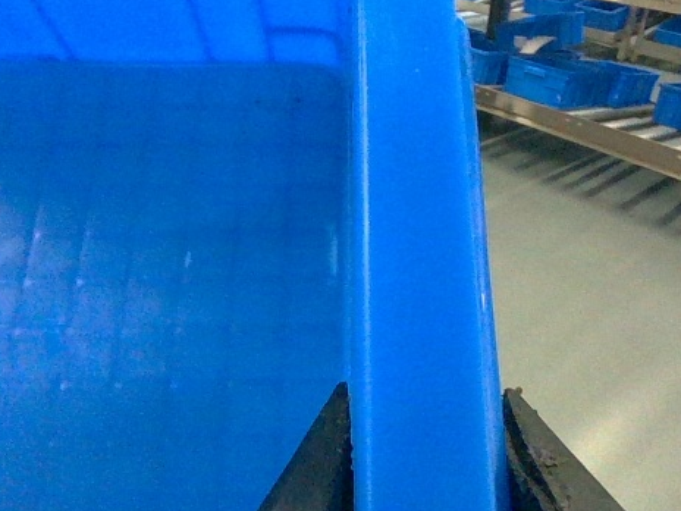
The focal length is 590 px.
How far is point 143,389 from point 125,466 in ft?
0.09

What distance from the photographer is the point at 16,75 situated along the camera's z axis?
28.8cm

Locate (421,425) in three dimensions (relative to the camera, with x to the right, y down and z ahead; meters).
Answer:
(0.010, 0.021, 0.072)

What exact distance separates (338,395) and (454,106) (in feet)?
0.15

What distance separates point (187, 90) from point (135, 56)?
32 millimetres

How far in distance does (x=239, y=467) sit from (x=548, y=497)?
0.16 meters

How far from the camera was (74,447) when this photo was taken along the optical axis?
22.2 centimetres

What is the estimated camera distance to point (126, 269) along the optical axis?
24.9 centimetres

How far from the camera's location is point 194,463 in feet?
0.71

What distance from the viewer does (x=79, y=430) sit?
8.83 inches

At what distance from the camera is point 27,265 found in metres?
0.25

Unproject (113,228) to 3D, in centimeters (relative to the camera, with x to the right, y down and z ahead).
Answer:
(-9.7, -1.2, 25.6)

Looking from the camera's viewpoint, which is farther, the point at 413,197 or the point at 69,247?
the point at 69,247

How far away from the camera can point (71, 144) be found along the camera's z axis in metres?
0.27

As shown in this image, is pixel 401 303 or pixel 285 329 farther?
pixel 285 329

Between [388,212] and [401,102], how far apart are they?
0.02 meters

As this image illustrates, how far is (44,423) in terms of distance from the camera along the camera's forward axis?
0.743 feet

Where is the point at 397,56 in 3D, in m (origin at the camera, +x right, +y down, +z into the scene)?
(0.009, -0.030, 0.089)

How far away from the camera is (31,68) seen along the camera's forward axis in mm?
289

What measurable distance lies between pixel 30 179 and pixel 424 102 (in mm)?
235
